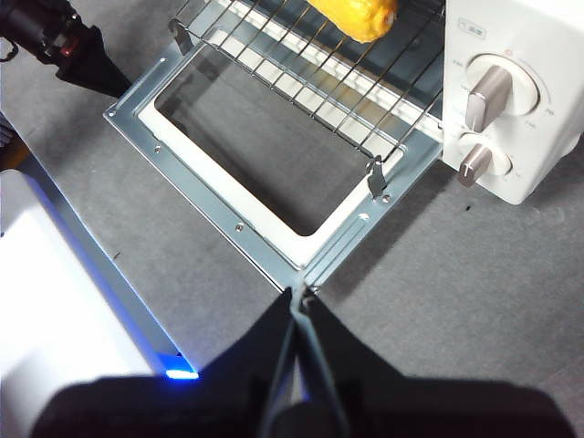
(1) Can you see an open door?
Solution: yes
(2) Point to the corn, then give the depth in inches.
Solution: column 358, row 16, 11.0in
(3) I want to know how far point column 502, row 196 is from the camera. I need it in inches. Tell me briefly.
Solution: It's about 11.7in away.
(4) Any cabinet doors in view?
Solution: no
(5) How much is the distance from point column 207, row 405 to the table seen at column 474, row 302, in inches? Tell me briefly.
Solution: approx 11.8in
